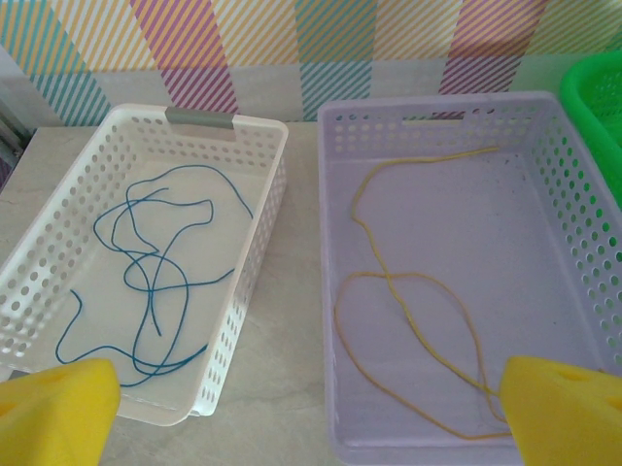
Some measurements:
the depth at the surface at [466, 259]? 15.5 in.
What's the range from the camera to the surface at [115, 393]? 3.7 in.
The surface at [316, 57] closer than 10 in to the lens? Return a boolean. False
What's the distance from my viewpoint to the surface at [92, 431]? 3.3 in.
